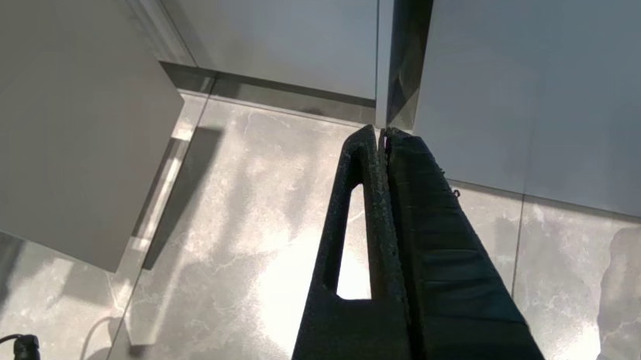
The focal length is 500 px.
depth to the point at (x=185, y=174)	84.6 centimeters
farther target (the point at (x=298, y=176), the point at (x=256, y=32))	the point at (x=298, y=176)
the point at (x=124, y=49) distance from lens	65.0 centimeters
